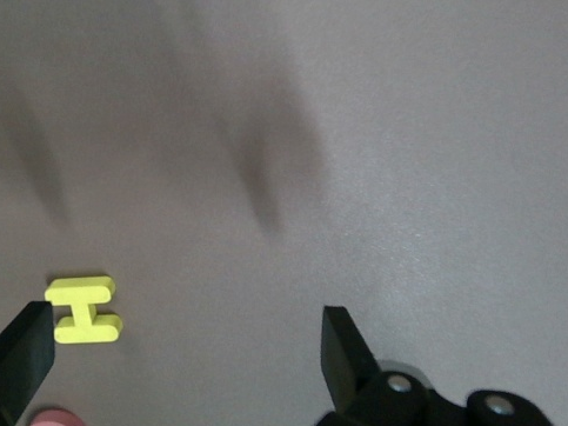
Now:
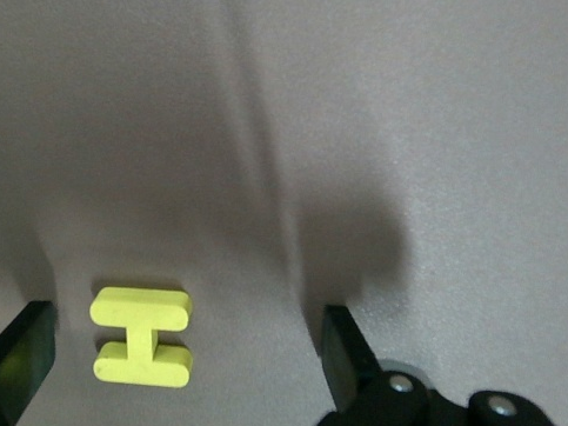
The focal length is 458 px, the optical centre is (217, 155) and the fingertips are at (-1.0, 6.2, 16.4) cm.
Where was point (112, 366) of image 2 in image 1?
[66, 332]
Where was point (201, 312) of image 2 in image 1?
[123, 288]
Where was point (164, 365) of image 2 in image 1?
[100, 327]
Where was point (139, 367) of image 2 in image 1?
[83, 331]
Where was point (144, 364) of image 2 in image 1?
[86, 328]
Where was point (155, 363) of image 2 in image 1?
[94, 326]
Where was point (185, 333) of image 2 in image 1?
[112, 304]
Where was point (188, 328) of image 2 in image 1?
[113, 300]
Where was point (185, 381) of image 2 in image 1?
[116, 336]
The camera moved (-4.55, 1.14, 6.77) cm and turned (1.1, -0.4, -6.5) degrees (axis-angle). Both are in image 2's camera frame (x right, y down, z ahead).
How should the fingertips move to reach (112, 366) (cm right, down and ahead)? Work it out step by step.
Match in image 1: (66, 332)
Lens distortion: small
With the camera's turn undone = (66, 332) rotated by (-1.1, 0.4, 6.5) degrees = (49, 324)
Parallax in x = 49 - 112 = -63 px
Pixels from centre = 49 - 217 = -168 px
Depth = (focal length × move right - pixels from centre × move ahead) / parallax = (458 × (-4.55) - (-168) × 6.77) / (-63) = (-2083.9 - (-1137.36)) / (-63) = -946.54 / (-63) = 15.0 cm
Right of the camera = (x - centre x) × depth / focal length = (112 - 217) × 15.0 / 458 = -3.4 cm
Down from the camera = (y - centre y) × depth / focal length = (366 - 155) × 15.0 / 458 = 6.9 cm
Offset = (right, down, depth) - fingertips = (-3.4, 6.9, 15.0) - (-1.0, 6.2, 16.4) = (-2.4, 0.7, -1.4) cm
Between the fingers? maybe
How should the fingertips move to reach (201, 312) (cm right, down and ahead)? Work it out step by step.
Match in image 1: (123, 288)
Lens distortion: small
With the camera's turn undone = (123, 288) rotated by (-1.1, 0.4, 6.5) degrees = (111, 286)
Parallax in x = 111 - 201 = -90 px
Pixels from centre = 111 - 217 = -106 px
Depth = (focal length × move right - pixels from centre × move ahead) / parallax = (458 × (-4.55) - (-106) × 6.77) / (-90) = (-2083.9 - (-717.62)) / (-90) = -1366.28 / (-90) = 15.2 cm
Right of the camera = (x - centre x) × depth / focal length = (201 - 217) × 15.2 / 458 = -0.5 cm
Down from the camera = (y - centre y) × depth / focal length = (312 - 155) × 15.2 / 458 = 5.2 cm
Offset = (right, down, depth) - fingertips = (-0.5, 5.2, 15.2) - (-1.0, 6.2, 16.4) = (0.5, -1.0, -1.2) cm
Between the fingers? maybe
